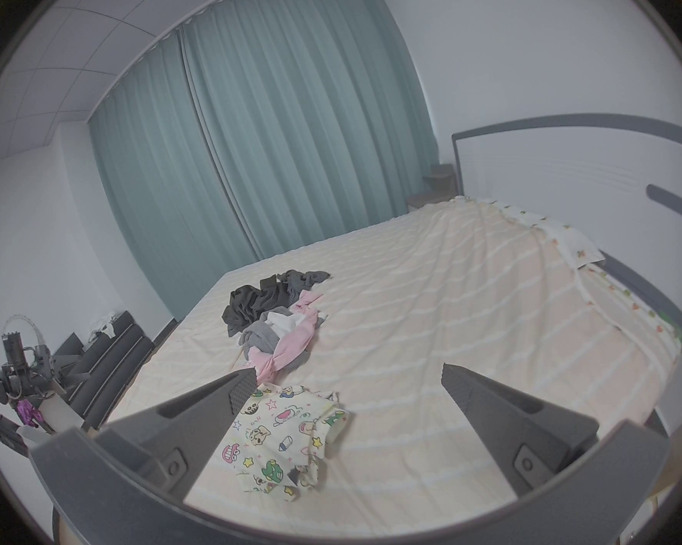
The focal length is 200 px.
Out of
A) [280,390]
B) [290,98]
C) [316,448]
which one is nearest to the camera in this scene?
[316,448]

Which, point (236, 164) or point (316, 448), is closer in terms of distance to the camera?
point (316, 448)

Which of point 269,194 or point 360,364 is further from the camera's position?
point 269,194

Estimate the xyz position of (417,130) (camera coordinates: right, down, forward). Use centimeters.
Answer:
(60.5, -113.5, 131.9)

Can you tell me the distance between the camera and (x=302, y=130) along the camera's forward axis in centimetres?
128.0

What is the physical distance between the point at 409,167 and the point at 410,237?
2.975 feet

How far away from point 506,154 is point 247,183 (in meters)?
1.740

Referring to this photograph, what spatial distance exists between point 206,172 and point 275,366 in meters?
1.717

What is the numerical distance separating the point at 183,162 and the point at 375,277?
6.176ft

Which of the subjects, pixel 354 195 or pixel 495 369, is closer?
pixel 495 369

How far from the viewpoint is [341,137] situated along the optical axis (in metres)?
1.304

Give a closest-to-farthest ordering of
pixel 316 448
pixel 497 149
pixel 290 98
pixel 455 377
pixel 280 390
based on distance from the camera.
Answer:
pixel 455 377
pixel 316 448
pixel 280 390
pixel 497 149
pixel 290 98

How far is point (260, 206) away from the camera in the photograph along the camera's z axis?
60.94 inches

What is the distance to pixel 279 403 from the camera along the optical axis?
0.369 meters

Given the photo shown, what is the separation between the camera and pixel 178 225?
5.224 ft

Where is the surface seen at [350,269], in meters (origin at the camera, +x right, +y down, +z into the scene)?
(0.040, -0.015, 0.885)

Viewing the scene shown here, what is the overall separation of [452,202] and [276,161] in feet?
4.379

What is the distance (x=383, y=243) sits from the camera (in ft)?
3.303

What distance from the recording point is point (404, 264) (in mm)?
744

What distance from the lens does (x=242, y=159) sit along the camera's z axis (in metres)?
1.362

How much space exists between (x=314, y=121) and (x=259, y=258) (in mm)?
1236

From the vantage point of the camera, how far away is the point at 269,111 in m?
1.202

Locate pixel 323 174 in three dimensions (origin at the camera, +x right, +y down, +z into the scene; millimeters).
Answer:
(-133, -754, 1429)
